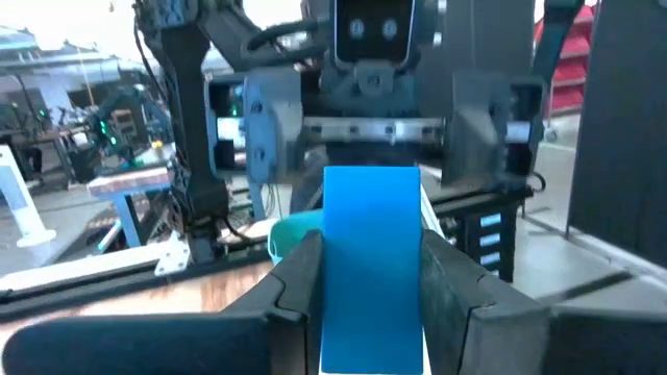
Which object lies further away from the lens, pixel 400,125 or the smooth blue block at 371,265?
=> pixel 400,125
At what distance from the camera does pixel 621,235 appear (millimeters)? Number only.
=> 1831
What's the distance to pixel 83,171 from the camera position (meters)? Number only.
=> 4.346
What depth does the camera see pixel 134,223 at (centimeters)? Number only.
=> 150.4
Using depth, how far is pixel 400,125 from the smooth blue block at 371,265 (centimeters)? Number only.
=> 10.5
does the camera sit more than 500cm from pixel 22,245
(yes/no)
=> no
